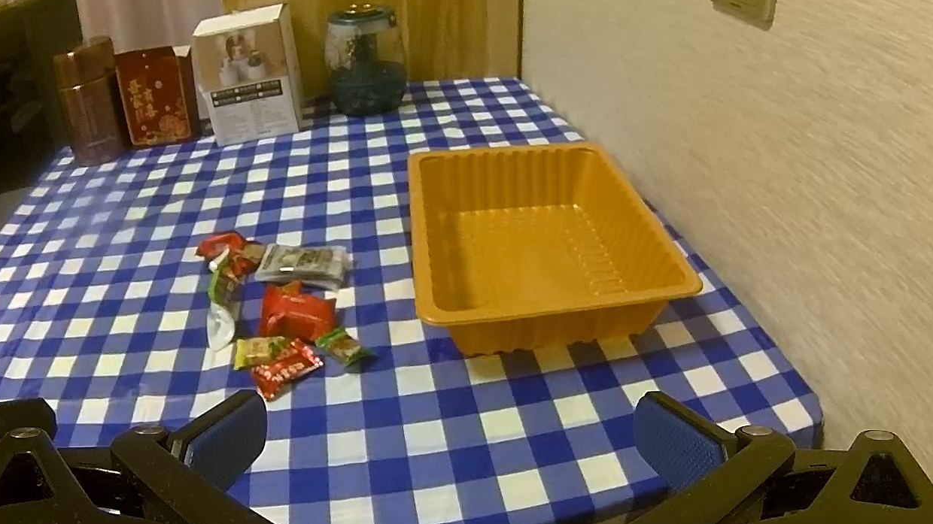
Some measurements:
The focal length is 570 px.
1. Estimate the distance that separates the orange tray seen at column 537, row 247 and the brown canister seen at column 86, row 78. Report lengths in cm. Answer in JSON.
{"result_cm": 72.3}
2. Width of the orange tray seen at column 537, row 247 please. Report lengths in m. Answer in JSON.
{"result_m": 0.214}
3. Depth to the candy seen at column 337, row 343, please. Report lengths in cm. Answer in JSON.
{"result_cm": 44.2}
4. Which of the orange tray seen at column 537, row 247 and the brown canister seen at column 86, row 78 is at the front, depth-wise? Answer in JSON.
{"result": "orange tray"}
